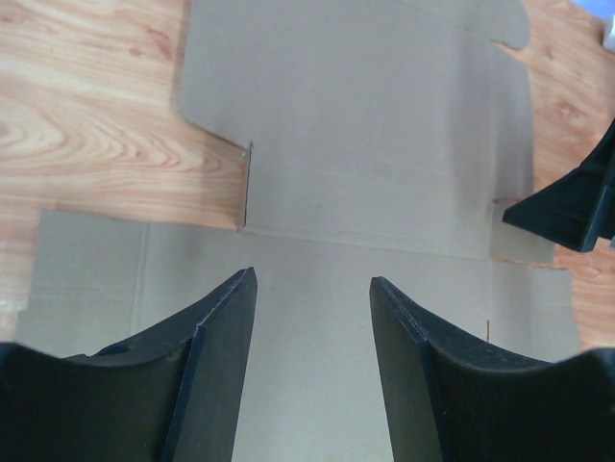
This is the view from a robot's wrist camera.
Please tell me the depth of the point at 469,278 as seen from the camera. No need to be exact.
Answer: roughly 37 centimetres
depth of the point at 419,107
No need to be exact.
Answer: roughly 36 centimetres
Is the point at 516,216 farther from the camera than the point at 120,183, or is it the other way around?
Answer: the point at 516,216
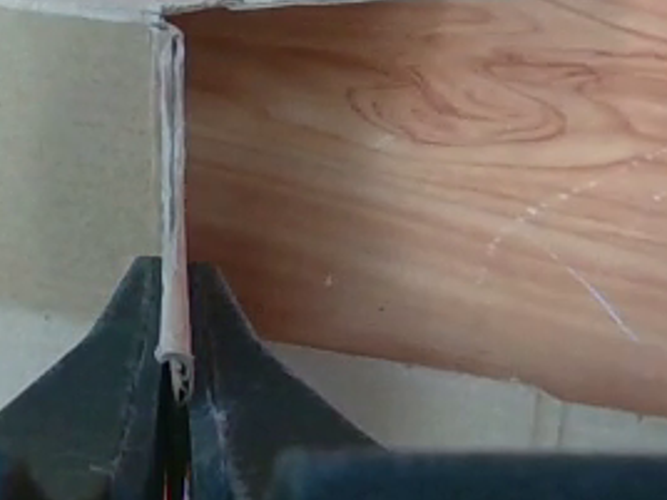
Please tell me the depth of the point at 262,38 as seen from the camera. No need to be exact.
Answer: roughly 22 centimetres
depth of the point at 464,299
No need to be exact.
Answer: roughly 21 centimetres
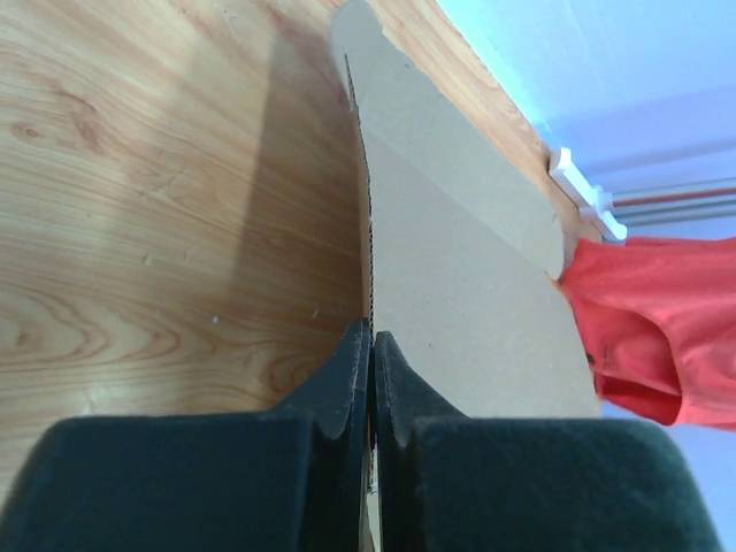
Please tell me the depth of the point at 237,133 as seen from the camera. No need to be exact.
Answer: roughly 23 centimetres
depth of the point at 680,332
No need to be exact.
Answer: roughly 56 centimetres
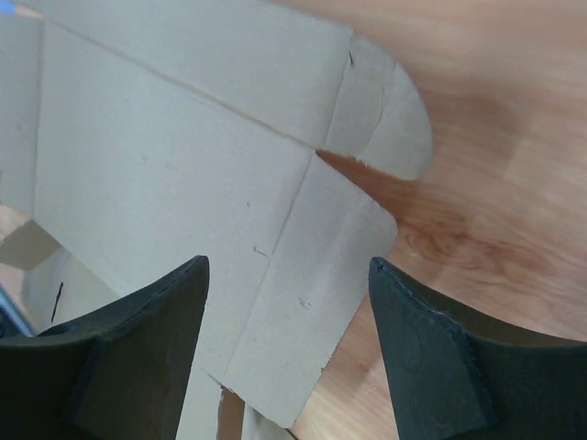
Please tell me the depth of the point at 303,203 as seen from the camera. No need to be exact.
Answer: roughly 20 centimetres
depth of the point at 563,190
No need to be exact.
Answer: roughly 19 centimetres
